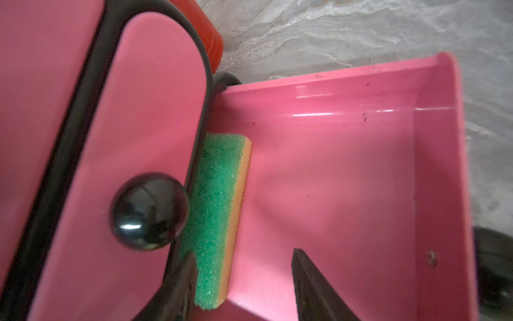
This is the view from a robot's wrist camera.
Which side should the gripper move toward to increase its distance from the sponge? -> Right.
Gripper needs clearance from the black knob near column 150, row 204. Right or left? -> Right.
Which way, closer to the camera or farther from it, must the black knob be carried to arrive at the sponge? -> Farther.
